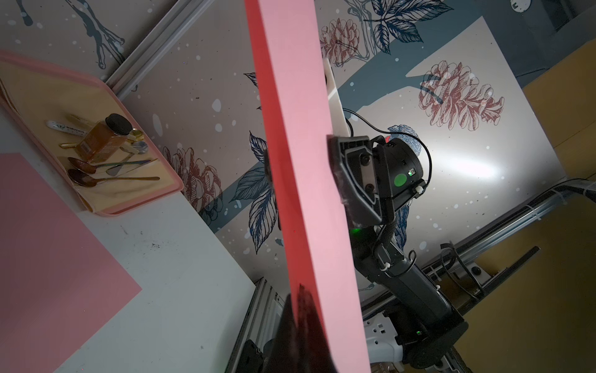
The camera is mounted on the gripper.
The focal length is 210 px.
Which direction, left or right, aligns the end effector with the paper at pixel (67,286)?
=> Left.
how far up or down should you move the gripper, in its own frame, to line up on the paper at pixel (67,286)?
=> Down 7.0 in.
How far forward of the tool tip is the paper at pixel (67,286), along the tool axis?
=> Roughly 5.7 in.
